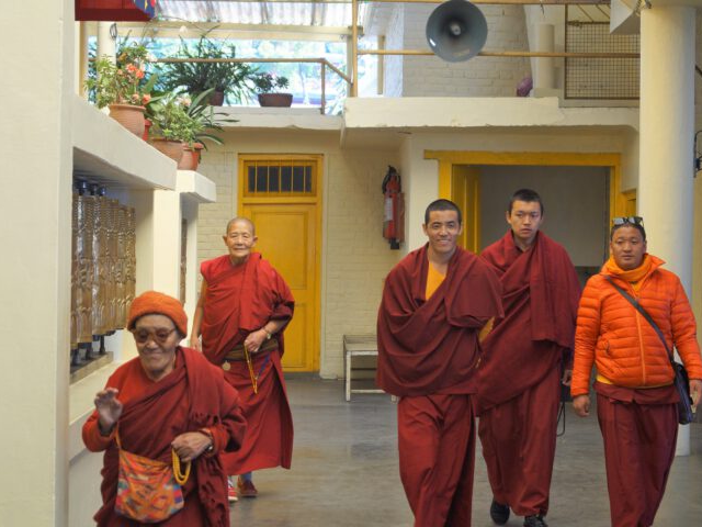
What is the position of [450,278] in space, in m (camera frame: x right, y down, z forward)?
(0.50, 0.07, 6.14)

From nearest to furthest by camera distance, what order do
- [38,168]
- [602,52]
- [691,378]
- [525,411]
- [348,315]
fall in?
[38,168], [691,378], [525,411], [602,52], [348,315]

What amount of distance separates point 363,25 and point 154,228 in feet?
37.5

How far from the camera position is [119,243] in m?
5.85

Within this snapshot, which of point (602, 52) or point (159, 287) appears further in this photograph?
point (602, 52)

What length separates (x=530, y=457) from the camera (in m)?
6.75

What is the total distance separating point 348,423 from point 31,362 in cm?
764

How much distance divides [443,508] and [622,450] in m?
0.92

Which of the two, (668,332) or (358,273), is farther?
(358,273)

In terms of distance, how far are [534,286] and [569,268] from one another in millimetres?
245

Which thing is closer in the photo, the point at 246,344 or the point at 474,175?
the point at 246,344

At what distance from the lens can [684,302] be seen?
5980mm

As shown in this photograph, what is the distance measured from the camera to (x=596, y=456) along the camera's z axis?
30.5 ft

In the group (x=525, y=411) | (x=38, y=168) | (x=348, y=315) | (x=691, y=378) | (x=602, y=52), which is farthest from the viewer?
(x=348, y=315)

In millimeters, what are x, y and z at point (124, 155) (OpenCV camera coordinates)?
(-931, -444, 5019)

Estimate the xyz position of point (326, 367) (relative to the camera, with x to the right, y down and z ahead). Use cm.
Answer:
(-30, 127, 1490)

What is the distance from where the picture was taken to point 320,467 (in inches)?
346

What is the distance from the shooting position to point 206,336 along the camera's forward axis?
771 cm

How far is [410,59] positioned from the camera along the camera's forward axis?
554 inches

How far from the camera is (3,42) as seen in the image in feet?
11.6

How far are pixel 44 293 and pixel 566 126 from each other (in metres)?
8.87

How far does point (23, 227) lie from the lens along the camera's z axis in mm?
3574

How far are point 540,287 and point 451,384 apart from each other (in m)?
1.18
